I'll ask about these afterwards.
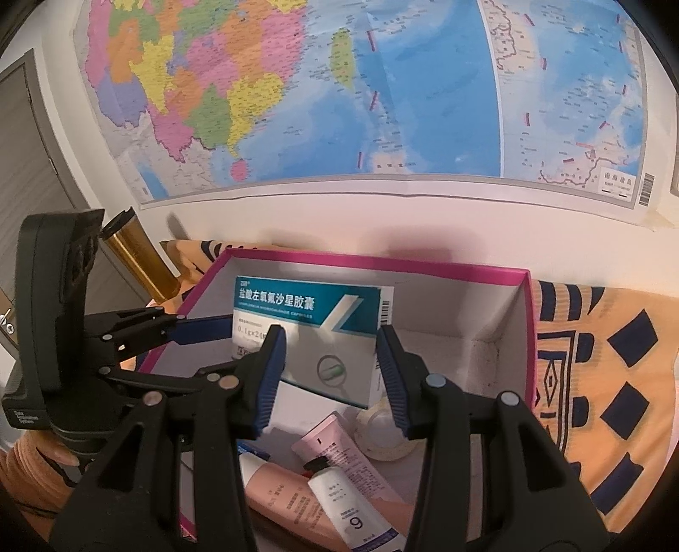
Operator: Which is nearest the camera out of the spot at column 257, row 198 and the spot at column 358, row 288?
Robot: the spot at column 358, row 288
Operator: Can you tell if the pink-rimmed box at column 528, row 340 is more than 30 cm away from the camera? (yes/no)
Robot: no
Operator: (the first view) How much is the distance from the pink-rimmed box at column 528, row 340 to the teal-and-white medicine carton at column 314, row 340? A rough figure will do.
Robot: 13 cm
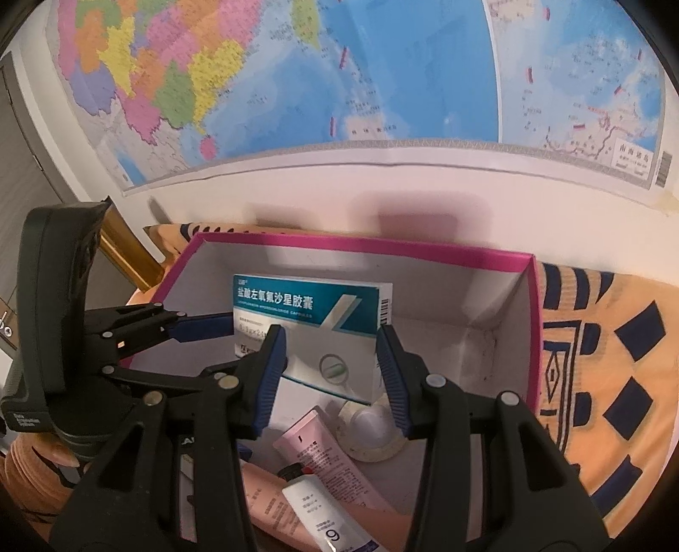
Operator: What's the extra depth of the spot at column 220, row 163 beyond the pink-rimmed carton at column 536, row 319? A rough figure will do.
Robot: 16 cm
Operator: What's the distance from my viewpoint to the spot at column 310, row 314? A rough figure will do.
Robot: 14 cm
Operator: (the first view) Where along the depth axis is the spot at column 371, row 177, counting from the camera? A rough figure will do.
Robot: 21 cm
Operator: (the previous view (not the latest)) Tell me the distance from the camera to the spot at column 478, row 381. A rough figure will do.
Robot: 19 cm
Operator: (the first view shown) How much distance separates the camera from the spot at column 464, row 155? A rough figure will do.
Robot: 16 cm
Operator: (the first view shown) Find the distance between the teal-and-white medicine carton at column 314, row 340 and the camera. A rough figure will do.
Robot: 14 cm
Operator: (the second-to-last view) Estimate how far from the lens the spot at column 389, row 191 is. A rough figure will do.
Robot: 22 cm
